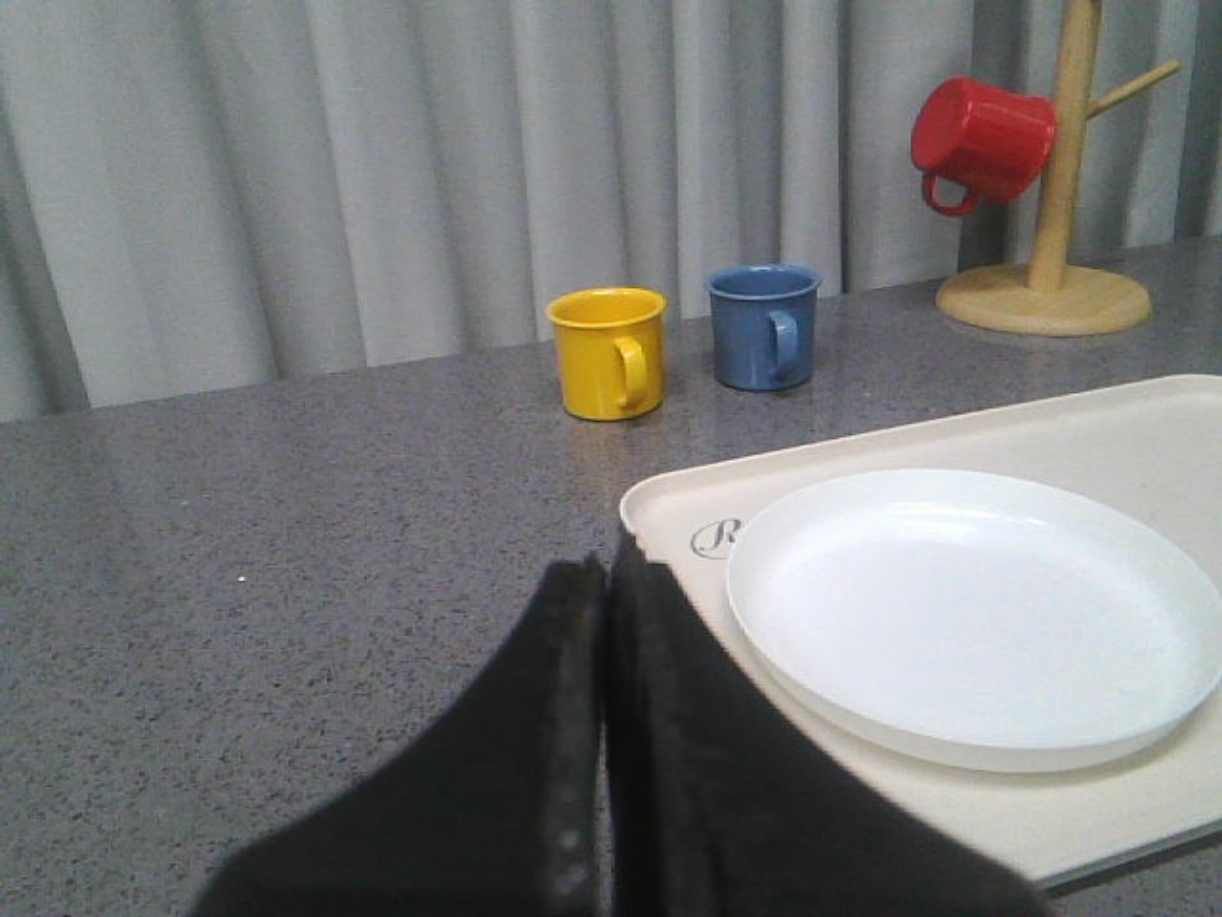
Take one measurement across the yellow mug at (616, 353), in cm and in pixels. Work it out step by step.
Physical size ≈ 6.8 cm
Opposite edges: (558, 353), (663, 353)
Size in pixels = 663 - 558 = 105 px
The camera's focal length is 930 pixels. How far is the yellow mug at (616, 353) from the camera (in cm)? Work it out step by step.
Depth = focal length × physical size / size in pixels = 930 × 6.8 / 105 = 60.2 cm
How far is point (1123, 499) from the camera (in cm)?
46.7
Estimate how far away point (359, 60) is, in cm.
65.6
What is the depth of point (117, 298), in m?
0.676
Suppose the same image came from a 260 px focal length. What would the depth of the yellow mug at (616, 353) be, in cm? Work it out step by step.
Depth = focal length × physical size / size in pixels = 260 × 6.8 / 105 = 16.8 cm
